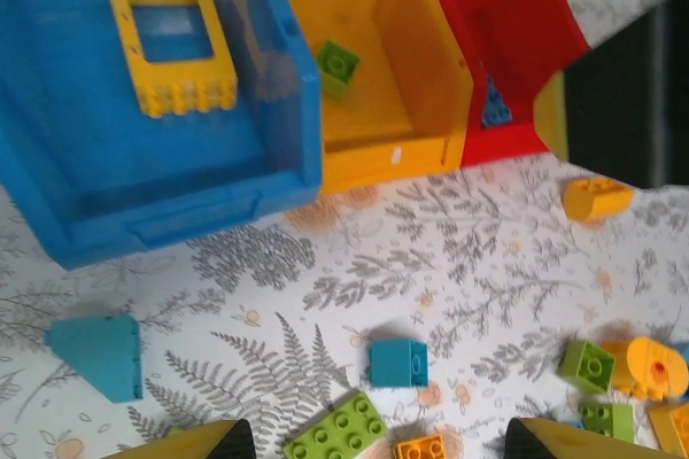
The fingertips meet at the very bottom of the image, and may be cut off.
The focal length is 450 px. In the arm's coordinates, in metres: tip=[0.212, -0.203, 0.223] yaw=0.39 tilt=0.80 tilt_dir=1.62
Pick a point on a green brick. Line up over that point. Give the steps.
Green brick: pixel (335, 441)
Going straight down, the gripper lands at: (272, 420)
Gap right in the picture ~ 0.039 m
Gap up in the picture ~ -0.013 m
Picture right, in the arm's axes = (cos(yaw), sin(yaw)) = (cos(0.39), sin(0.39)) = (0.925, 0.380)
Picture up, in the arm's axes = (-sin(yaw), cos(yaw)) = (-0.380, 0.925)
Move = gap right * picture right + gap up * picture up = 0.039 * (0.925, 0.380) + (-0.013) * (-0.380, 0.925) = (0.041, 0.003) m
New position = tip + move = (0.212, -0.203) + (0.041, 0.003) = (0.253, -0.200) m
Distance to move = sqrt(0.041**2 + 0.003**2) = 0.041 m
Lined up before the move (within 0.02 m)? 0.041 >= 0.02, so no
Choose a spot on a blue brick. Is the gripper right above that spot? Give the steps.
Blue brick: pixel (399, 362)
Going straight down, the gripper lands at: (272, 420)
Gap right in the picture ~ 0.077 m
Gap up in the picture ~ 0.037 m
Picture right, in the arm's axes = (cos(yaw), sin(yaw)) = (cos(0.39), sin(0.39)) = (0.925, 0.380)
Picture up, in the arm's axes = (-sin(yaw), cos(yaw)) = (-0.380, 0.925)
Move = gap right * picture right + gap up * picture up = 0.077 * (0.925, 0.380) + 0.037 * (-0.380, 0.925) = (0.057, 0.063) m
New position = tip + move = (0.212, -0.203) + (0.057, 0.063) = (0.269, -0.140) m
Distance to move = sqrt(0.057**2 + 0.063**2) = 0.085 m
Lined up (within 0.02 m)? 0.085 >= 0.02, so no
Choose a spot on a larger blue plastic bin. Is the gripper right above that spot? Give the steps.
Larger blue plastic bin: pixel (108, 183)
Going straight down, the gripper lands at: (272, 420)
Gap right in the picture ~ -0.114 m
Gap up in the picture ~ 0.149 m
Picture right, in the arm's axes = (cos(yaw), sin(yaw)) = (cos(0.39), sin(0.39)) = (0.925, 0.380)
Picture up, in the arm's axes = (-sin(yaw), cos(yaw)) = (-0.380, 0.925)
Move = gap right * picture right + gap up * picture up = -0.114 * (0.925, 0.380) + 0.149 * (-0.380, 0.925) = (-0.162, 0.095) m
New position = tip + move = (0.212, -0.203) + (-0.162, 0.095) = (0.050, -0.108) m
Distance to move = sqrt((-0.162)**2 + 0.095**2) = 0.188 m
Lined up (within 0.02 m)? 0.188 >= 0.02, so no
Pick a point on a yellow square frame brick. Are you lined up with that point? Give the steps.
Yellow square frame brick: pixel (202, 85)
Going straight down, the gripper lands at: (272, 420)
Gap right in the picture ~ -0.061 m
Gap up in the picture ~ 0.214 m
Picture right, in the arm's axes = (cos(yaw), sin(yaw)) = (cos(0.39), sin(0.39)) = (0.925, 0.380)
Picture up, in the arm's axes = (-sin(yaw), cos(yaw)) = (-0.380, 0.925)
Move = gap right * picture right + gap up * picture up = -0.061 * (0.925, 0.380) + 0.214 * (-0.380, 0.925) = (-0.138, 0.175) m
New position = tip + move = (0.212, -0.203) + (-0.138, 0.175) = (0.074, -0.028) m
Distance to move = sqrt((-0.138)**2 + 0.175**2) = 0.223 m
Lined up (within 0.02 m)? 0.223 >= 0.02, so no
